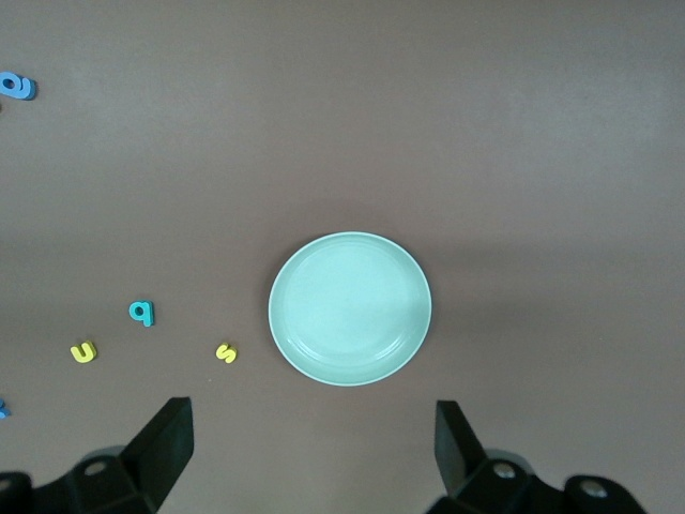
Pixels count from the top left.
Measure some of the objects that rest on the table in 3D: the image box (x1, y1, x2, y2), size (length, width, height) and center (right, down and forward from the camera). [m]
turquoise plate: [269, 232, 431, 387], [0.195, 0.192, 0.019], [0.010, 0.066, 0.519] m

